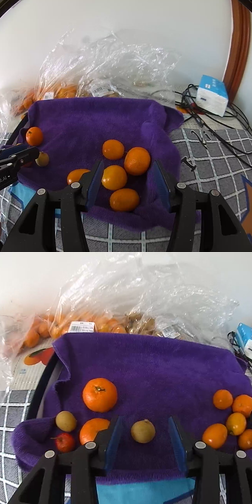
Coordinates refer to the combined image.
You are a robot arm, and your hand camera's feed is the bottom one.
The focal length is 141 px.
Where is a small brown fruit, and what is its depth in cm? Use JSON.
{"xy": [143, 431], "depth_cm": 14.2}
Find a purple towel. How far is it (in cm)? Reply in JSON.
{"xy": [147, 365], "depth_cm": 23.3}
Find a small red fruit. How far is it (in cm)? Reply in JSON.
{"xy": [64, 441], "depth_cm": 12.2}
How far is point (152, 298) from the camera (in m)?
0.28
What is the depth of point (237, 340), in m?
0.40
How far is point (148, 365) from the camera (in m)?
0.23
